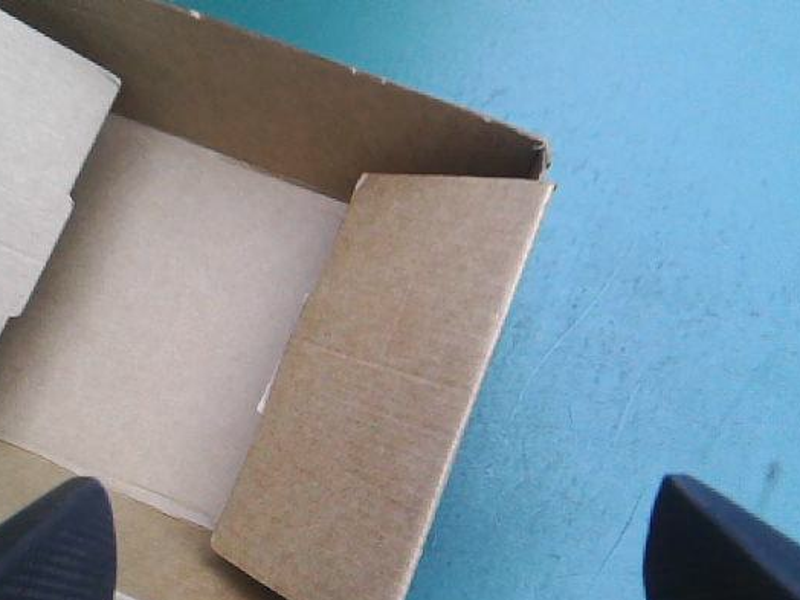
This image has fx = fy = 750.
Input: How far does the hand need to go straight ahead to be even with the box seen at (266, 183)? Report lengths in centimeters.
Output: 28.6
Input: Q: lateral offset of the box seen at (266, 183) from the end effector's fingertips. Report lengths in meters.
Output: left: 0.055
